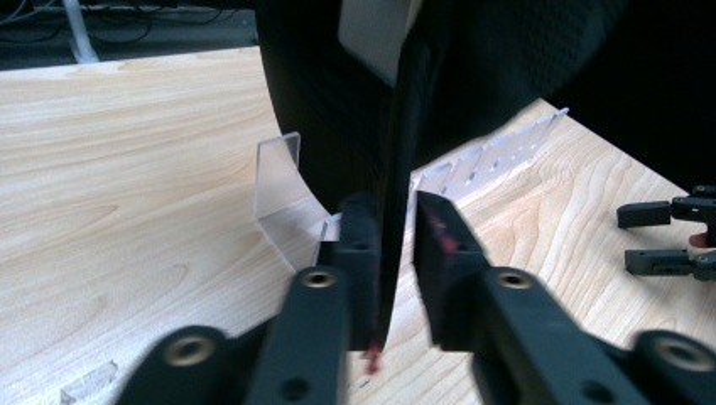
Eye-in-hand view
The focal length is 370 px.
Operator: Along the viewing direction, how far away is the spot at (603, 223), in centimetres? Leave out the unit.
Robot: 35.0
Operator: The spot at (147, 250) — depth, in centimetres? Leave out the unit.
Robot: 21.7
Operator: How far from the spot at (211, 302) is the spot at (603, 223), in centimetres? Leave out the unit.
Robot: 35.3
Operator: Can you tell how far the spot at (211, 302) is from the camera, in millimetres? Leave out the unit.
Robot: 206
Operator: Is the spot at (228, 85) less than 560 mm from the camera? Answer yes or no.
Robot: yes
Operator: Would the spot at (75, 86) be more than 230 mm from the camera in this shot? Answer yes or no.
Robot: yes
